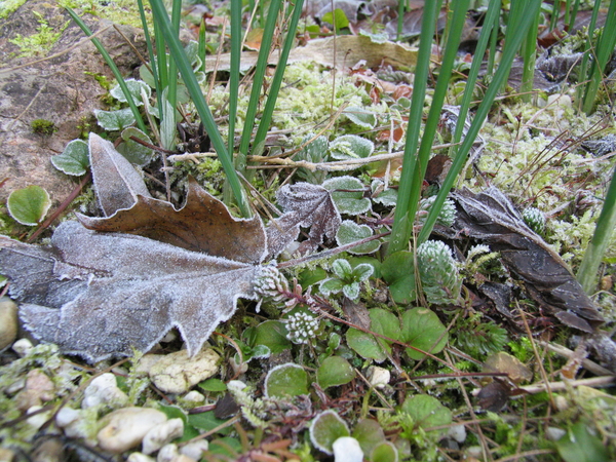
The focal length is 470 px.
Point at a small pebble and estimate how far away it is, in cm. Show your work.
Pixel: (184, 370)
Endpoints: (152, 380), (219, 359)
Size in the image = sqrt((219 - 152)^2 + (380 - 359)^2) = 70 px
Physical size ≈ 2.6 cm
Depth = focal length * physical size / size in the image = 470 * 2.6 / 70 = 17.5 cm
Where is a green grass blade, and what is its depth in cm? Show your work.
Pixel: (112, 69)
Endpoints: (67, 6), (146, 130)
Size in the image = sqrt((146 - 67)^2 + (130 - 6)^2) = 147 px
Physical size ≈ 7.0 cm
Depth = focal length * physical size / size in the image = 470 * 7.0 / 147 = 22.4 cm
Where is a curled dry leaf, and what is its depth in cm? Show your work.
Pixel: (526, 256)
Endpoints: (461, 190), (594, 326)
Size in the image = sqrt((594 - 461)^2 + (326 - 190)^2) = 190 px
Physical size ≈ 8.3 cm
Depth = focal length * physical size / size in the image = 470 * 8.3 / 190 = 20.5 cm
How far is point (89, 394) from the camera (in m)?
0.164
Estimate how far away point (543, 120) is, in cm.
30.3
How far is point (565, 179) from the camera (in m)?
0.256
